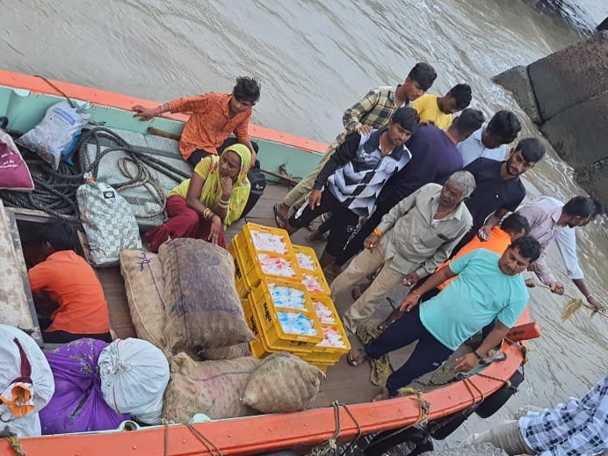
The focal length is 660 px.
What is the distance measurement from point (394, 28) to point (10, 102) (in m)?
9.40

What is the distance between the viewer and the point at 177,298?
3922mm

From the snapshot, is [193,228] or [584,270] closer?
[193,228]

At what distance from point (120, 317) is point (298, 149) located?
256 centimetres

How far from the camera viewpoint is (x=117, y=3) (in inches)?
342

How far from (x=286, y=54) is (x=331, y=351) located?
21.3 ft

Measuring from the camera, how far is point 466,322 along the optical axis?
14.7 ft

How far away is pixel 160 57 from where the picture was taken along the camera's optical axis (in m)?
8.36

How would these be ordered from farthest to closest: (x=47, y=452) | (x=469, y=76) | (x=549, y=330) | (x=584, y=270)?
1. (x=469, y=76)
2. (x=584, y=270)
3. (x=549, y=330)
4. (x=47, y=452)

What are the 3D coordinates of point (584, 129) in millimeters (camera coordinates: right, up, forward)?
(4996, 1739, 12601)

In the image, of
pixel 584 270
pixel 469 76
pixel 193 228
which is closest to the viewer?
pixel 193 228

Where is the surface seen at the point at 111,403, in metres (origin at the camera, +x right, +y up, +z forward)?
(-1.00, -0.92, 3.33)

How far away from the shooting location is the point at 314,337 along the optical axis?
168 inches

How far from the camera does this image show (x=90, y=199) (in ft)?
14.0

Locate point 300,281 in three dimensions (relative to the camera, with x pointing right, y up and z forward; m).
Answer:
(-0.03, -0.37, 4.61)

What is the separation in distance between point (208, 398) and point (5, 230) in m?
1.55

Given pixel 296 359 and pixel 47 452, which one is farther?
pixel 296 359

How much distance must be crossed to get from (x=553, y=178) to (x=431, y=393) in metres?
7.96

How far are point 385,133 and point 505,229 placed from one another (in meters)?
1.15

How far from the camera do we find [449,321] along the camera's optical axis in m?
4.50

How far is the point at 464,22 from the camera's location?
1491 centimetres

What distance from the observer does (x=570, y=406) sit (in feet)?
13.5
